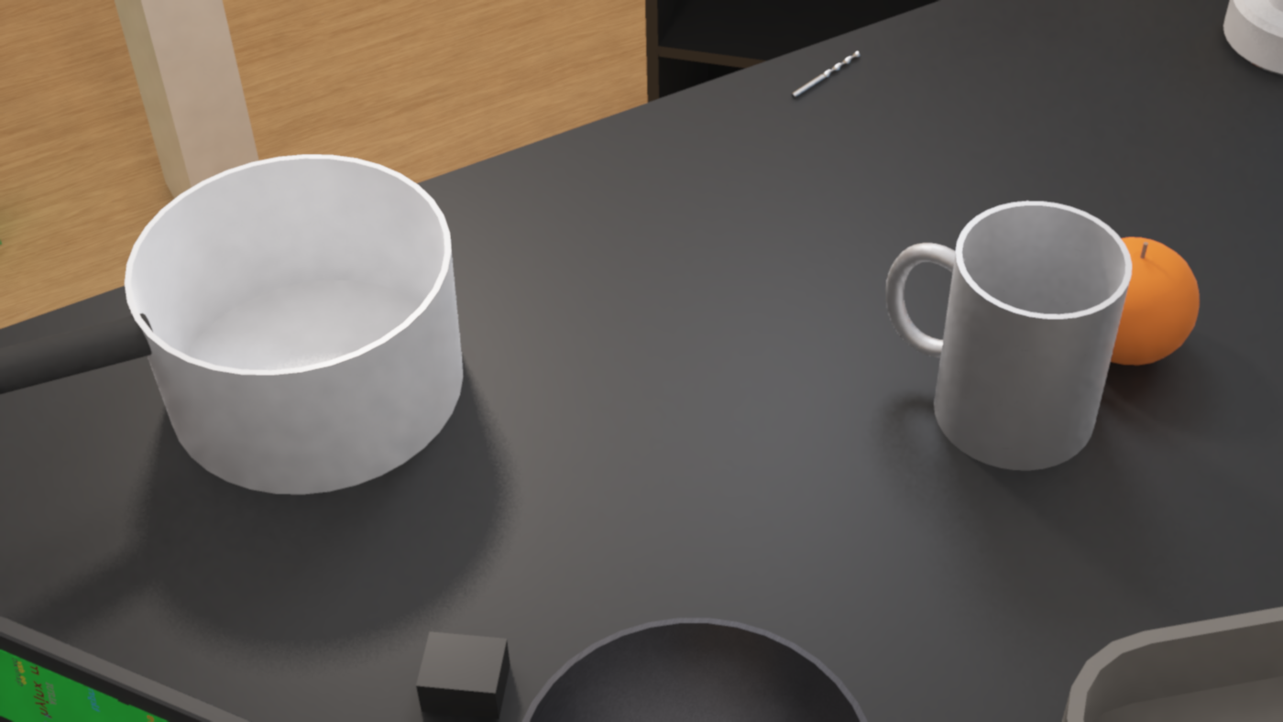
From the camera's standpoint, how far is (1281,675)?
84.0cm

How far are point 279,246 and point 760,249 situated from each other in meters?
0.284

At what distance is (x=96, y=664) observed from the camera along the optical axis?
0.634m

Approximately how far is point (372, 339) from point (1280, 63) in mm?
623

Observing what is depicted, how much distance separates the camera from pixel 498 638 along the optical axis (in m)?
0.842

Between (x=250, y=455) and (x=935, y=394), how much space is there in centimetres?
36.9

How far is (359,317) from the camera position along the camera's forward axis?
1.023m

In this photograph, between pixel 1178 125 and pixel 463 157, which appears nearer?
pixel 1178 125

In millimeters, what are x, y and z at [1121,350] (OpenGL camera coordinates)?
(261, 6, -957)

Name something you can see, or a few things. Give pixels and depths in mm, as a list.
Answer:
- pot (285, 304): 1032 mm
- block (464, 675): 828 mm

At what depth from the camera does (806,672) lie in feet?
2.635

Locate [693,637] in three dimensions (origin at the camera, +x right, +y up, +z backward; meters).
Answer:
(0.024, -0.129, -0.819)

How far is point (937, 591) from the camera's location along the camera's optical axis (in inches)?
34.77

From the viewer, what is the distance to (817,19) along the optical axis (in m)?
2.315

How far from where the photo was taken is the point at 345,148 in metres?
2.633

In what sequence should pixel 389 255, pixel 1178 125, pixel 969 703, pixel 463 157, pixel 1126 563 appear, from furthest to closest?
pixel 463 157 > pixel 1178 125 > pixel 389 255 > pixel 1126 563 > pixel 969 703

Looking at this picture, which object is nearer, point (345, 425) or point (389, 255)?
point (345, 425)

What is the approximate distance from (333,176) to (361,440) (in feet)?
0.540
